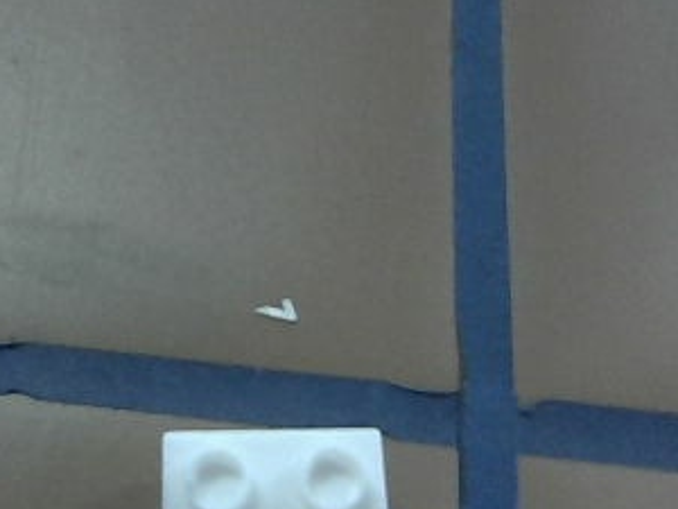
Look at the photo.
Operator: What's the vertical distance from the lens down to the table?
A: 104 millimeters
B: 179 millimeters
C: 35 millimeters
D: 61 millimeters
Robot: B
